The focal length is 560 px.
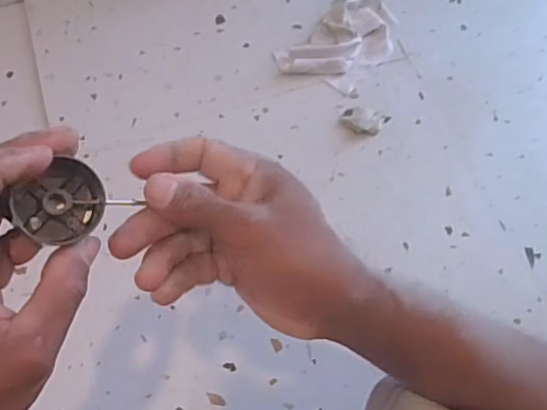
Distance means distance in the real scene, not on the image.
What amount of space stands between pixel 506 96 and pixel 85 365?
0.75 m

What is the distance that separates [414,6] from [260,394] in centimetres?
69.2

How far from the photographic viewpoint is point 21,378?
23.8cm

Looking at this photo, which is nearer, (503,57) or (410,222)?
(410,222)

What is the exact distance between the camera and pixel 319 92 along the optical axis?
90.4 cm

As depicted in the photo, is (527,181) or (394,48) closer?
(527,181)

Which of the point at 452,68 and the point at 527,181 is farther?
the point at 452,68

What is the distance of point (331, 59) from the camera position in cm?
90.1

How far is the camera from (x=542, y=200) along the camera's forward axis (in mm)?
829

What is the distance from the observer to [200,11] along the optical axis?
3.229 ft

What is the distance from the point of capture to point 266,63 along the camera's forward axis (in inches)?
36.54

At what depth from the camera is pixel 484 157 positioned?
0.86 m

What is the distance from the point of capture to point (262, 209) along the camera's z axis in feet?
0.91

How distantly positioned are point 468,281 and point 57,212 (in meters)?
0.64

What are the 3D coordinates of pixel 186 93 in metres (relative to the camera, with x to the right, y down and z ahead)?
(-0.144, -0.185, 0.918)

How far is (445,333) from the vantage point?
305 mm

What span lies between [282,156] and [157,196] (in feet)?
1.92

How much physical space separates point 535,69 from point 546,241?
11.81 inches

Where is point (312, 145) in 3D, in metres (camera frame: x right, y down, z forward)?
(0.060, -0.092, 0.861)

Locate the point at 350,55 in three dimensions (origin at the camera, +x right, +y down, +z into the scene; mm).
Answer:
(125, -243, 912)

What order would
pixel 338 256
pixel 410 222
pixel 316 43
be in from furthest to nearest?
1. pixel 316 43
2. pixel 410 222
3. pixel 338 256

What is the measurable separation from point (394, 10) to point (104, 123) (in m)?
0.53

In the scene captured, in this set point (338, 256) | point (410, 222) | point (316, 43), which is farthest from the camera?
point (316, 43)
